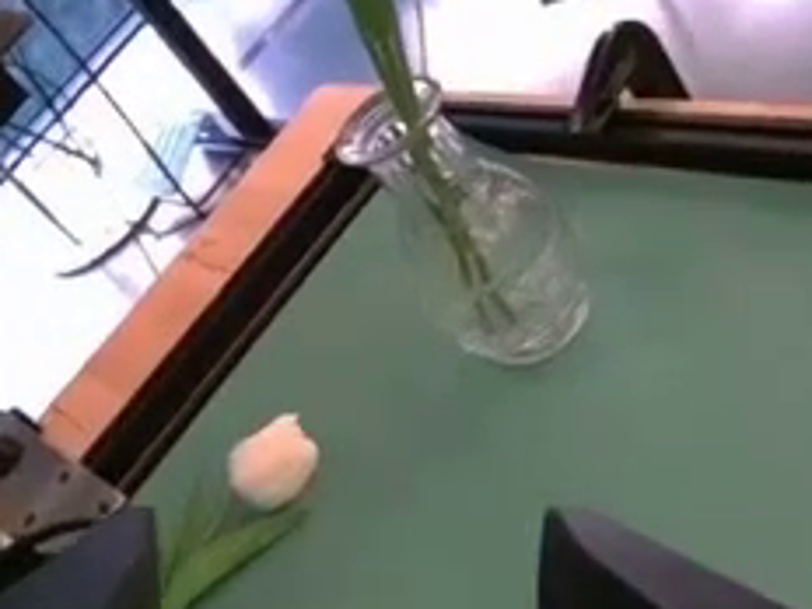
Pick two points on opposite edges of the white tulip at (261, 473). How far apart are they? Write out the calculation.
Physical size ≈ 4.3 cm
Endpoints: (235, 491), (310, 441)
Apparent size = √((310 − 235)² + (491 − 441)²) = 90 px
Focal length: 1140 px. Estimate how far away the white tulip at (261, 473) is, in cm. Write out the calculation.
Distance from the camera = focal length × physical size / apparent size = 1140 × 4.3 / 90 = 54.5 cm
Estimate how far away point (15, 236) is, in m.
3.155
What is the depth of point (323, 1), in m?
3.081
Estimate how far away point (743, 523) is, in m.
0.403
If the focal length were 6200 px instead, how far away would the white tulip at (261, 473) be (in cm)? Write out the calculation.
Distance from the camera = focal length × physical size / apparent size = 6200 × 4.3 / 90 = 296.2 cm
